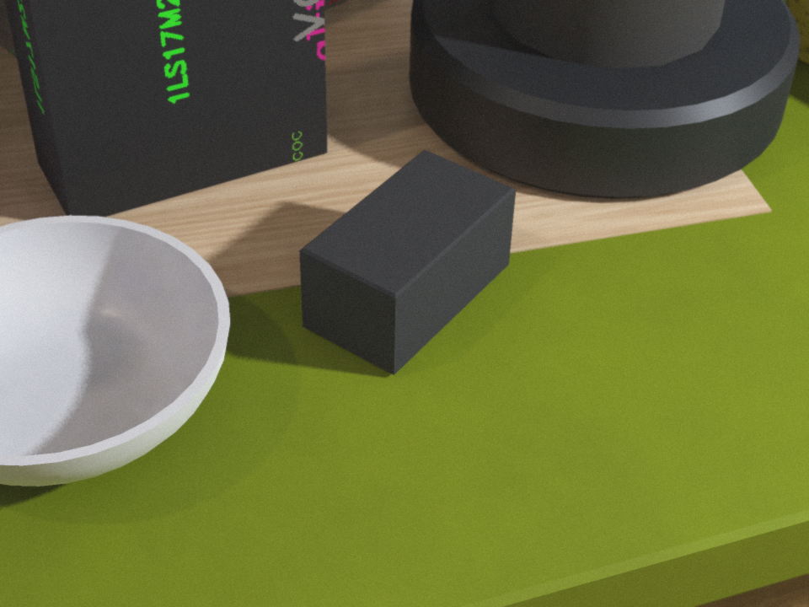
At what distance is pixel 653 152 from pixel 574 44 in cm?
4.4

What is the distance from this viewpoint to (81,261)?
38.8 cm

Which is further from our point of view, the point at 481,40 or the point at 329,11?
the point at 329,11

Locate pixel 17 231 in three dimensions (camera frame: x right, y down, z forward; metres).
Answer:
(-0.110, -0.021, 0.381)

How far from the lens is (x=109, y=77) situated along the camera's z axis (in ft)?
1.310

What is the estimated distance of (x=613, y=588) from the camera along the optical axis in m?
0.338

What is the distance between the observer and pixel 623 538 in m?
0.340

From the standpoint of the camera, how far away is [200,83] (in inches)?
16.38

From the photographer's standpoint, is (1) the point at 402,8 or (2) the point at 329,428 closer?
(2) the point at 329,428

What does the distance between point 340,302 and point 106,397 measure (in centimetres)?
7.0

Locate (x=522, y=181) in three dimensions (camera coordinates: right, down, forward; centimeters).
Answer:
(3.9, -4.0, 44.3)

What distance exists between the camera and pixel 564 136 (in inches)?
16.74

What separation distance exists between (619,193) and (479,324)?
75 mm

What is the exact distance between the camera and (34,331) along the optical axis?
1.260 ft

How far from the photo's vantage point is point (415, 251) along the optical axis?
1.225ft

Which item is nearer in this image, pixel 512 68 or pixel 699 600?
pixel 699 600

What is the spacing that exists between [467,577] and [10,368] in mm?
142
